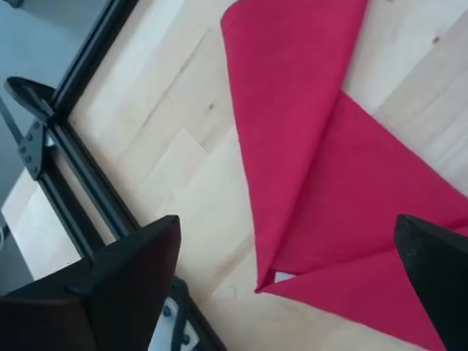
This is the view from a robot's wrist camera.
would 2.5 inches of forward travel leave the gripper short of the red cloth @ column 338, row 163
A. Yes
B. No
A.
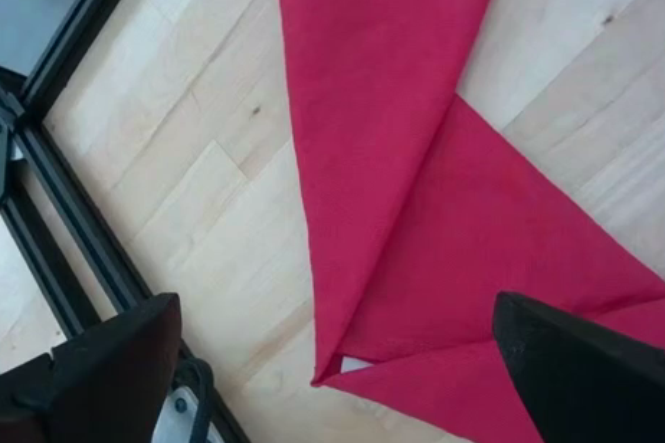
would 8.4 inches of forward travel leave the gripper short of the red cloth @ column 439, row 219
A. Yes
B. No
B.
